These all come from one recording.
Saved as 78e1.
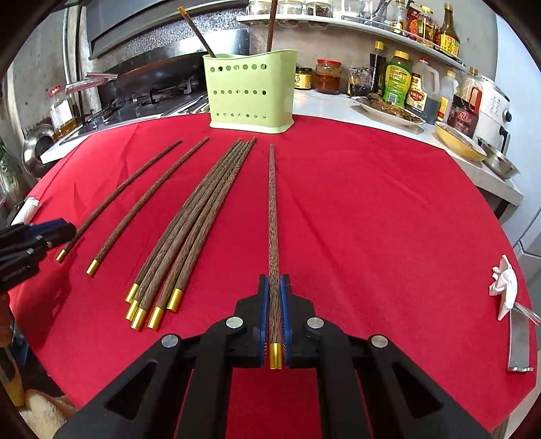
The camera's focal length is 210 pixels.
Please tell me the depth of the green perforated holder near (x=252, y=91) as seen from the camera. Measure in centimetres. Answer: 25.9 centimeters
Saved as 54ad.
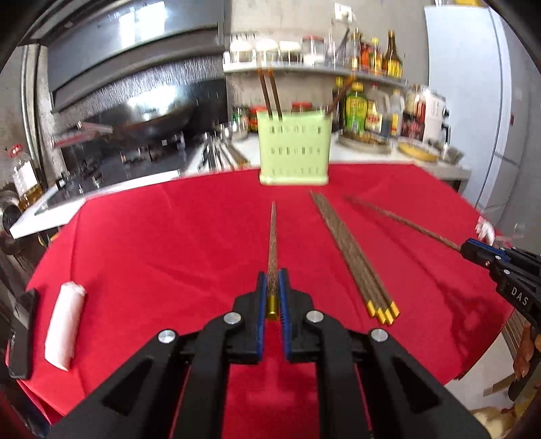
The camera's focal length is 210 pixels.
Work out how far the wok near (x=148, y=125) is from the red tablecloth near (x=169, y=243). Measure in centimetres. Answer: 39.9 centimeters
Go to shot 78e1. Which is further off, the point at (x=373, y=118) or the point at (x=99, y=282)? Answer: the point at (x=373, y=118)
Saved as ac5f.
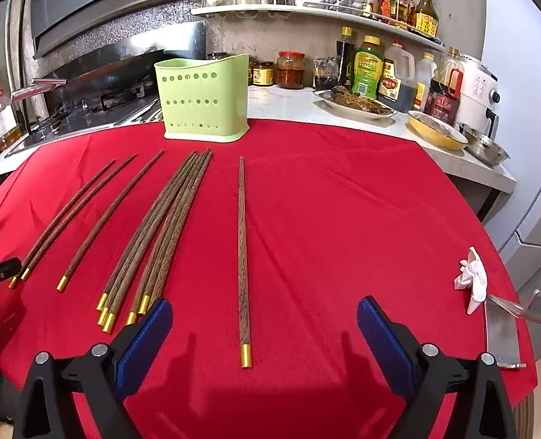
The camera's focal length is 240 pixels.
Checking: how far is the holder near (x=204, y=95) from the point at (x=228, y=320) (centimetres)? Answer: 30.4 centimeters
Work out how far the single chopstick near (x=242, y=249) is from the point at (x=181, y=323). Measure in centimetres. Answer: 7.8 centimeters
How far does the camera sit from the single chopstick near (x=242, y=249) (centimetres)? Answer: 19.4 centimeters
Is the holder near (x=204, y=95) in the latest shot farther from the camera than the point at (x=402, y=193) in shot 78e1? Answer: yes
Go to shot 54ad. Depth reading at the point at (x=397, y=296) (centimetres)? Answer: 19.3 centimeters
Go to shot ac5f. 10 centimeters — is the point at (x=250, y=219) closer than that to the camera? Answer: no
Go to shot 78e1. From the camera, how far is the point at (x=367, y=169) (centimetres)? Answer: 23.6 centimeters
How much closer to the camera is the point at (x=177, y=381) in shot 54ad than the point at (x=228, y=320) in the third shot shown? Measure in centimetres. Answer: 10.3 centimeters
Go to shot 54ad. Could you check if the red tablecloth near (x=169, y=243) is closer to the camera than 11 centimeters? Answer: no
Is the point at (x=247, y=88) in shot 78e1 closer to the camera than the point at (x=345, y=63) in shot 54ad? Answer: yes
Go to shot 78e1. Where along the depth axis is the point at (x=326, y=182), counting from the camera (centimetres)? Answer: 21.3 centimeters
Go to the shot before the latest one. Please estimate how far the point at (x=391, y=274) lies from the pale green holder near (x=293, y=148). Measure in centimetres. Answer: 27.2 centimeters
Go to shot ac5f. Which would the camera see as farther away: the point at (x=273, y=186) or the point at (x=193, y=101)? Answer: the point at (x=193, y=101)
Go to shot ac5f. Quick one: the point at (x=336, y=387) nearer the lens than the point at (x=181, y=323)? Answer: yes
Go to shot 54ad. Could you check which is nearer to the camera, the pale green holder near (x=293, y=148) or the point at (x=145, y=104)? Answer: the pale green holder near (x=293, y=148)
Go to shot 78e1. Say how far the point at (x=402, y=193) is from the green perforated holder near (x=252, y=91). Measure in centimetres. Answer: 25.0 centimeters
